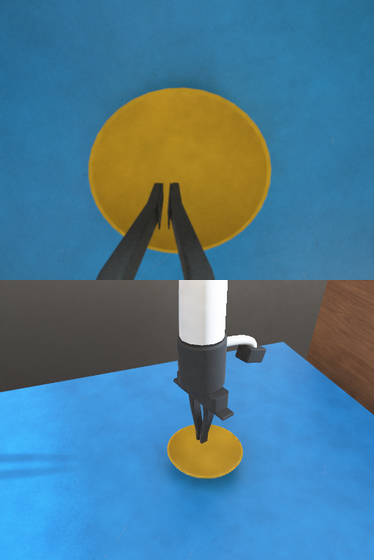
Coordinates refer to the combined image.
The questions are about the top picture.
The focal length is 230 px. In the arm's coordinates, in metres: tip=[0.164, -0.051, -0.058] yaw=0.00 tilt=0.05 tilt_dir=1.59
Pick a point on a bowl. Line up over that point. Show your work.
Bowl: at (185, 155)
Spot straight below the gripper: (169, 166)
Gap right in the image ≈ 0.014 m
Gap up in the image ≈ 0.011 m
Image right, in the arm's axes = (cos(yaw), sin(yaw)) = (cos(0.00), sin(0.00)) = (1.000, 0.000)
Image up, in the arm's axes = (-sin(yaw), cos(yaw)) = (0.000, 1.000)
Move = gap right × image right + gap up × image up = 0.014 × (1.000, 0.000) + 0.011 × (0.000, 1.000) = (0.014, 0.011) m
Target = tip + move = (0.164, -0.051) + (0.014, 0.011) = (0.178, -0.040) m
Length of the move = √(0.014² + 0.011²) = 0.018 m
Lined up before the move (within 0.02 m)? 0.018 < 0.02, so yes
